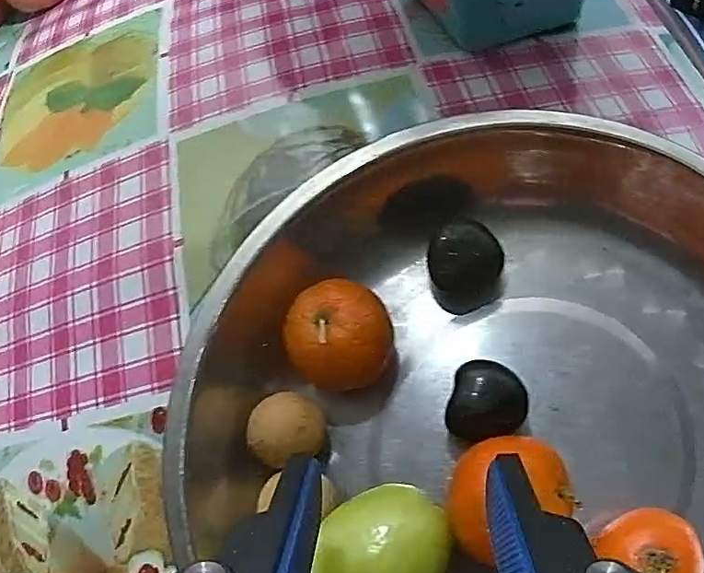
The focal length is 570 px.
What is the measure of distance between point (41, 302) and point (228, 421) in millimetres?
123

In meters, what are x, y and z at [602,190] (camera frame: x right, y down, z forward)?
(0.090, -0.036, 0.190)

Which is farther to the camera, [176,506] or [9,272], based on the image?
[9,272]

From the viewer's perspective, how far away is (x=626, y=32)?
0.241m

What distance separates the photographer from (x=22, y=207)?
262mm

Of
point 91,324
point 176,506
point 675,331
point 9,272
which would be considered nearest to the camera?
point 176,506

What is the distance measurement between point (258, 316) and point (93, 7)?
28.3 centimetres

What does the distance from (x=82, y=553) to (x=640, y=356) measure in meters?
0.226

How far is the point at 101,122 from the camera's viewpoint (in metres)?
0.270

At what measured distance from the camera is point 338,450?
0.187 metres

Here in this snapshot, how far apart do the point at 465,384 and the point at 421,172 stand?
0.250 feet

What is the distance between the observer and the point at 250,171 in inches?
9.41

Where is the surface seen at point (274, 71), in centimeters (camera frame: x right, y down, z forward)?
(-3.9, -10.5, 26.0)

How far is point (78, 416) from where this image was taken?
209 millimetres

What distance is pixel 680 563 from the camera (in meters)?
0.124

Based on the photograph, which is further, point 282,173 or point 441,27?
point 441,27

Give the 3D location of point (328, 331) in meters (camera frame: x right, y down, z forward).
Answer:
(-0.007, 0.014, 0.174)

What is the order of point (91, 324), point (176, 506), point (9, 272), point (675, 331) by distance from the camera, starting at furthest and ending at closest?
point (9, 272) → point (91, 324) → point (675, 331) → point (176, 506)

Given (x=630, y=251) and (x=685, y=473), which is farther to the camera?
(x=630, y=251)

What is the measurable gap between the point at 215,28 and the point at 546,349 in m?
0.239

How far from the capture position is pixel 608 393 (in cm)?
17.8

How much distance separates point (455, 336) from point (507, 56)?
5.51 inches

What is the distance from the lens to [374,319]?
0.577 feet
